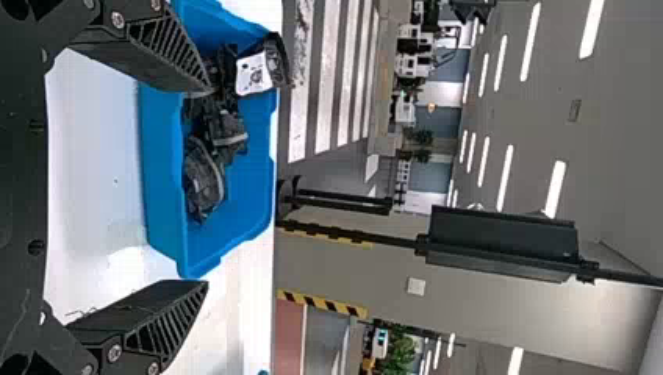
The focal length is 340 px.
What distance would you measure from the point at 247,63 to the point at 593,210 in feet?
12.179

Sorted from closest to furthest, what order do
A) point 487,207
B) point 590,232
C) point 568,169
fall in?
point 590,232, point 568,169, point 487,207

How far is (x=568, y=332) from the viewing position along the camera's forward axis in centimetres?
238.0

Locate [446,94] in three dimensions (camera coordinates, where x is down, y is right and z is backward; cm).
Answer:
(-263.3, 328.0, -967.5)

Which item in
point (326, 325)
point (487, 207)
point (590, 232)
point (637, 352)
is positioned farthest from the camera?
point (487, 207)

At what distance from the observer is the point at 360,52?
4.899 meters

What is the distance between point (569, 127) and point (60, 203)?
470.2 centimetres

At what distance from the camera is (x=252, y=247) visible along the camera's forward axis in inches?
27.90

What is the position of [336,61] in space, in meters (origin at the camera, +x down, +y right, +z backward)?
(-1.416, 0.058, -3.837)

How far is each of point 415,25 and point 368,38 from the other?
13.333 feet

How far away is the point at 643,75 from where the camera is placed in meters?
2.707

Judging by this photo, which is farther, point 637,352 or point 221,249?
point 637,352

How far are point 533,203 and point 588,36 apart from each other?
6.927 feet

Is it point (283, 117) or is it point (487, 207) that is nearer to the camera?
point (283, 117)

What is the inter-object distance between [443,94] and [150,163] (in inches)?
403.69

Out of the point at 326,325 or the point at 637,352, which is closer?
the point at 637,352

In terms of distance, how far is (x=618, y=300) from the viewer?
225.5 centimetres

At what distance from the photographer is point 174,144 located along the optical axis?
36.3 centimetres

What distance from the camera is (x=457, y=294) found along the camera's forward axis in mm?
2542

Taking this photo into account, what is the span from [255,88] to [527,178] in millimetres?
5416

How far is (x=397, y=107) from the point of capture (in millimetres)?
9364

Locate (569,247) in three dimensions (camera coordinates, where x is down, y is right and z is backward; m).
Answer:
(0.304, 1.174, -1.654)

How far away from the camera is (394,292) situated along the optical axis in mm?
2666
